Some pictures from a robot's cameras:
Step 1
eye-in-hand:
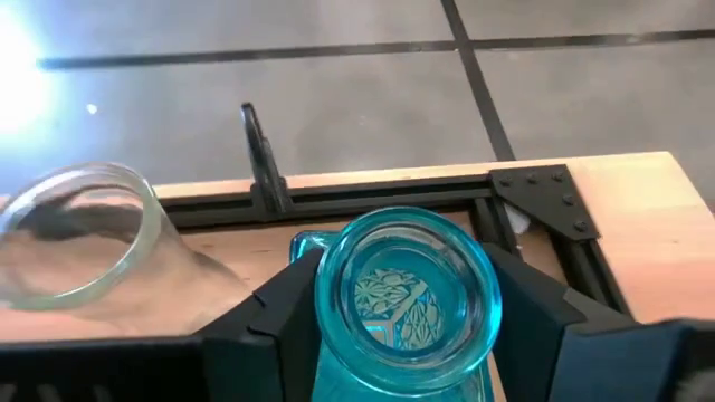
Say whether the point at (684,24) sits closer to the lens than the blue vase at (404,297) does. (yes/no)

no

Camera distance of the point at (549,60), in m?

1.73

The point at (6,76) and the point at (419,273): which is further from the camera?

point at (6,76)

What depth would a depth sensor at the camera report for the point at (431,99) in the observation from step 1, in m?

1.57

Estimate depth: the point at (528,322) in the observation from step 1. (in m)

0.07

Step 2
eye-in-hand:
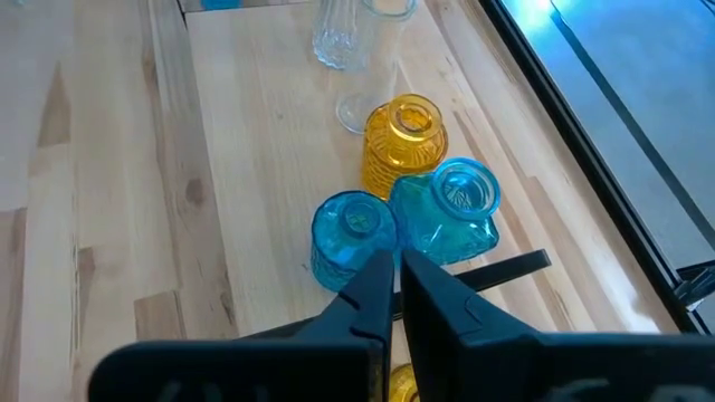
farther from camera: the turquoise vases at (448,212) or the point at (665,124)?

point at (665,124)

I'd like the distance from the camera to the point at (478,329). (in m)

0.06

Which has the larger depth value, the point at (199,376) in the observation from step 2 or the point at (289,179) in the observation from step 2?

point at (289,179) in the observation from step 2

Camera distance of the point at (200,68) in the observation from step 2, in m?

0.40

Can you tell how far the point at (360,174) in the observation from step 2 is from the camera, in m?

0.38

